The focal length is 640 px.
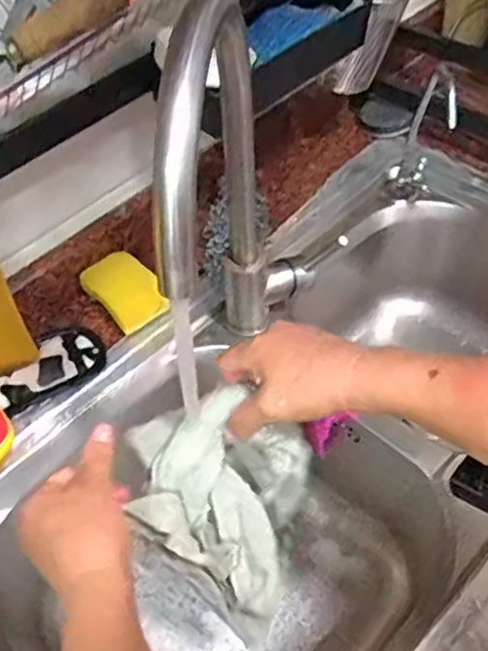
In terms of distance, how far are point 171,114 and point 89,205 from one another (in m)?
0.367

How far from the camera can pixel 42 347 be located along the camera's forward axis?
2.125ft

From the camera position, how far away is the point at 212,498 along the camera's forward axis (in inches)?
18.50

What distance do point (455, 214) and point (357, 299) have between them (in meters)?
0.181

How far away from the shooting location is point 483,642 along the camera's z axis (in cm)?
46.1

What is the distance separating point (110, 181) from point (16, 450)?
293 mm

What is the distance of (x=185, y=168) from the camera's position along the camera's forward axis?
13.65 inches

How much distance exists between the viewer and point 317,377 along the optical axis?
0.403 m

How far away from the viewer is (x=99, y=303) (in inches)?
27.61

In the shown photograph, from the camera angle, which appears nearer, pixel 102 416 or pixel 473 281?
pixel 102 416

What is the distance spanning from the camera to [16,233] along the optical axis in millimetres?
655

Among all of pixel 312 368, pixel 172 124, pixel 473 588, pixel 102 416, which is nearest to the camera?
pixel 172 124

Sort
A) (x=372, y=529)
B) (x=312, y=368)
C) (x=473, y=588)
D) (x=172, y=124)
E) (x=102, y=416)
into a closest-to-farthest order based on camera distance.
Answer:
1. (x=172, y=124)
2. (x=312, y=368)
3. (x=473, y=588)
4. (x=102, y=416)
5. (x=372, y=529)

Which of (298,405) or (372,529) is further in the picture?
(372,529)

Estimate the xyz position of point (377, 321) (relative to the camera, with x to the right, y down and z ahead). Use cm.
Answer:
(18.3, -0.3, 89.7)

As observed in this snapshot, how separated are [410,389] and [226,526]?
0.188 m

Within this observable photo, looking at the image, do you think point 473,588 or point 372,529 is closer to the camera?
point 473,588

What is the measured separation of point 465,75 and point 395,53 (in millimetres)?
184

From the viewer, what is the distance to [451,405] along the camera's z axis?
1.210 feet

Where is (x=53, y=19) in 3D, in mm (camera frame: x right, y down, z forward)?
(-126, -198, 442)

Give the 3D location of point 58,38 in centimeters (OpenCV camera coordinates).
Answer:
(-12.5, -18.9, 44.8)

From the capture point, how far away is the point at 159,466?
0.445m

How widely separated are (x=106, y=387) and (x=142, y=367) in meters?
0.043
